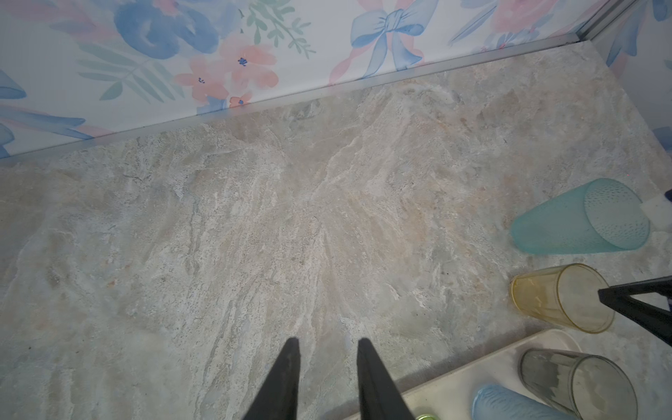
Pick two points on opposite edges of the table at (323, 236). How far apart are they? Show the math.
Physical size ≈ 41.0 cm
Opposite edges: (296, 104), (356, 389)
Size in pixels = √((356 − 296)² + (389 − 104)²) = 291 px
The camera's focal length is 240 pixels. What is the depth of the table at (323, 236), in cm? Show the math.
Depth = focal length × physical size ÷ size in pixels = 240 × 41.0 ÷ 291 = 33.8 cm
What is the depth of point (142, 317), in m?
0.302
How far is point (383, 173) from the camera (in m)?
0.386
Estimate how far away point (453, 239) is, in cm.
36.7
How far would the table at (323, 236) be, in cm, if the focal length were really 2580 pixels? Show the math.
Depth = focal length × physical size ÷ size in pixels = 2580 × 41.0 ÷ 291 = 363.5 cm
